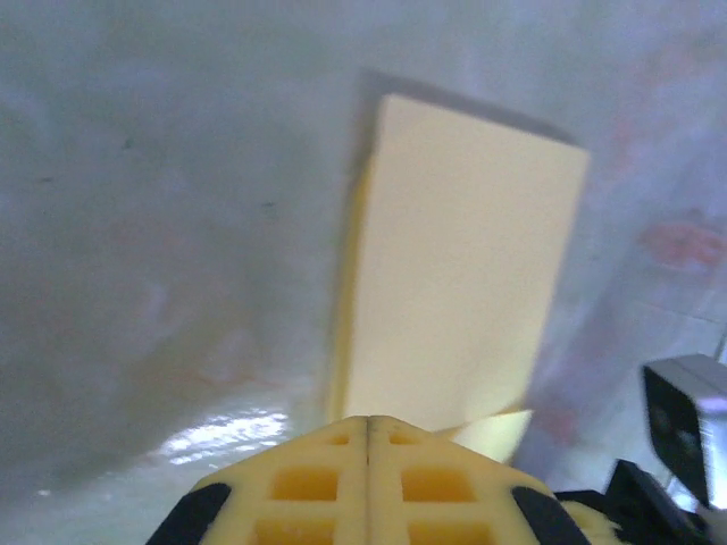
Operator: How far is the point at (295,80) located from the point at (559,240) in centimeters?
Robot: roughly 12.5 centimeters
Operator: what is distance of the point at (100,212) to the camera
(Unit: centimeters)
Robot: roughly 7.4 centimeters
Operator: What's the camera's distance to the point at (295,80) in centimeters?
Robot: roughly 9.0 centimeters
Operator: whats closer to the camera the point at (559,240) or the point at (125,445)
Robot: the point at (125,445)
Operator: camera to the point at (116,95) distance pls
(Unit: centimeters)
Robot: roughly 7.2 centimeters
